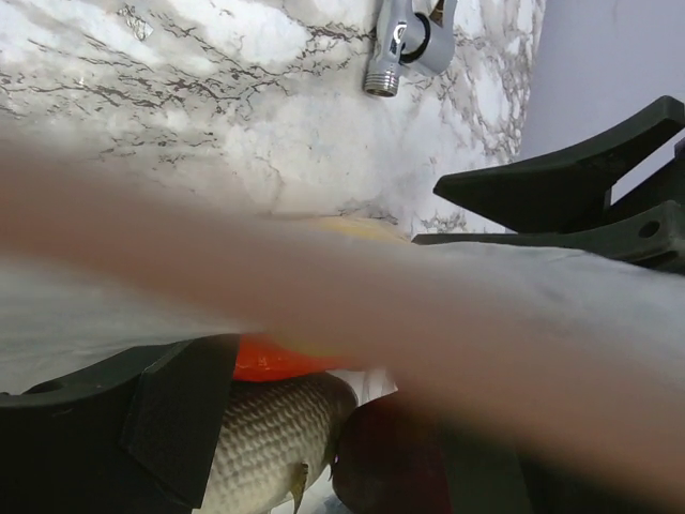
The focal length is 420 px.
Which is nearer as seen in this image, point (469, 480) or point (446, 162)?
point (469, 480)

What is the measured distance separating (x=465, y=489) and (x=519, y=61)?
1.621ft

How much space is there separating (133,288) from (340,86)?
15.2cm

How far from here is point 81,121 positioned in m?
0.133

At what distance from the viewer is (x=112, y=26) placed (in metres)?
0.134

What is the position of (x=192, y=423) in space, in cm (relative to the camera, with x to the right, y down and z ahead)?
(-3.8, 4.0, 10.4)

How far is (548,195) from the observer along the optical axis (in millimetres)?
231

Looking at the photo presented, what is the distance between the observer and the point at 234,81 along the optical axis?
0.175 meters

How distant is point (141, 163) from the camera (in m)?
0.151

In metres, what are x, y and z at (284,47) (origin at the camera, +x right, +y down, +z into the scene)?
(-0.028, -0.099, 0.193)

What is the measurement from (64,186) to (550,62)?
0.577m

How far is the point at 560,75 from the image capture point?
1.721 feet

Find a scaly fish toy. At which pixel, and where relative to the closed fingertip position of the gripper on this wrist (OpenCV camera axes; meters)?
(269, 434), offset (-0.024, 0.050, 0.017)

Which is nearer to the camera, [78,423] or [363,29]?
[78,423]

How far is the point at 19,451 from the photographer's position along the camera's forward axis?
52 mm

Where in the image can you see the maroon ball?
[407, 462]

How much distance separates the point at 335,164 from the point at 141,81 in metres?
0.116

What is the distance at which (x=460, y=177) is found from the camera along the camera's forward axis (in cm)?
24.8

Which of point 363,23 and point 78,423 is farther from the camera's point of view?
point 363,23
